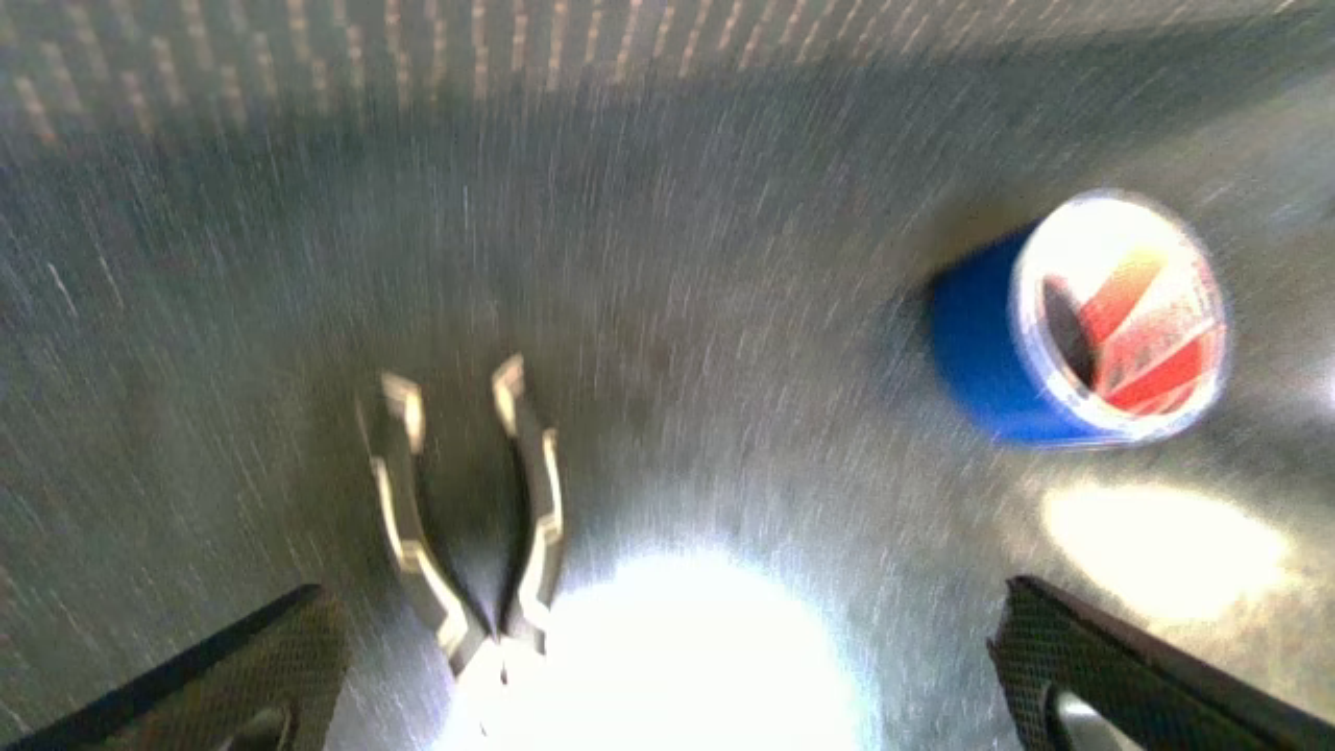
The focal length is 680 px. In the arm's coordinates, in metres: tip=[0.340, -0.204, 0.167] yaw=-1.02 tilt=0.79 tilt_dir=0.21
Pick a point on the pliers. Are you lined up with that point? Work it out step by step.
Pliers: at (537, 514)
Going straight down, the gripper lands at: (543, 586)
Offset right in the image ≈ -0.005 m
Offset up in the image ≈ 0.025 m
Image right, in the arm's axes = (cos(yaw), sin(yaw)) = (cos(-1.02), sin(-1.02)) = (0.523, -0.852)
Image up, in the arm's axes = (-sin(yaw), cos(yaw)) = (0.852, 0.523)
Move = offset right · image right + offset up · image up = -0.005 · (0.523, -0.852) + 0.025 · (0.852, 0.523) = (0.019, 0.017) m
Goal = tip + move = (0.340, -0.204) + (0.019, 0.017) = (0.359, -0.187) m
Length of the move = √(0.019² + 0.017²) = 0.025 m
Lined up (within 0.02 m)? 0.025 ≥ 0.02, so no
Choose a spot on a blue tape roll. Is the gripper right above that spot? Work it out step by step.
Blue tape roll: at (1075, 313)
Going straight down, the gripper lands at: (543, 586)
Offset right in the image ≈ 0.248 m
Offset up in the image ≈ 0.132 m
Image right, in the arm's axes = (cos(yaw), sin(yaw)) = (cos(-1.02), sin(-1.02)) = (0.523, -0.852)
Image up, in the arm's axes = (-sin(yaw), cos(yaw)) = (0.852, 0.523)
Move = offset right · image right + offset up · image up = 0.248 · (0.523, -0.852) + 0.132 · (0.852, 0.523) = (0.242, -0.142) m
Goal = tip + move = (0.340, -0.204) + (0.242, -0.142) = (0.582, -0.346) m
Length of the move = √(0.242² + (-0.142)²) = 0.281 m
Lined up (within 0.02 m)? 0.281 ≥ 0.02, so no
